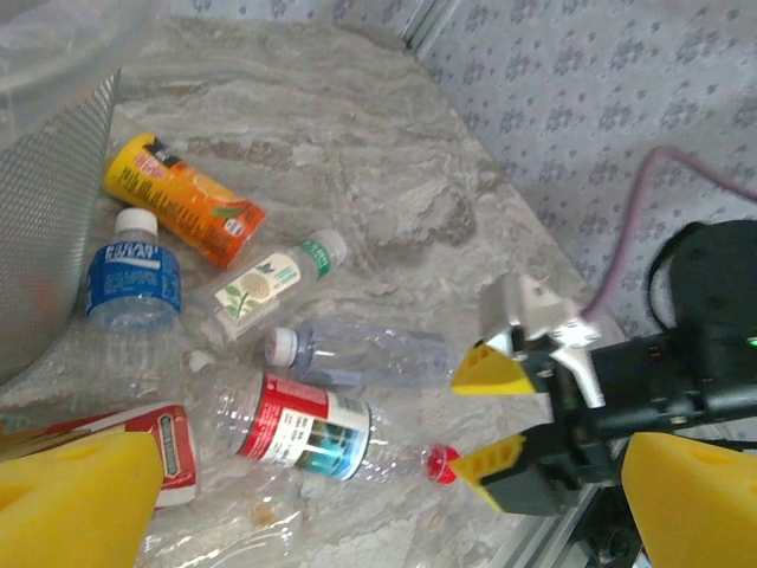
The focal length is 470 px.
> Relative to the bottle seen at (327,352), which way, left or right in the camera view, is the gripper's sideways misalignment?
Right
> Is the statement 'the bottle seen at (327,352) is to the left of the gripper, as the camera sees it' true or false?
True
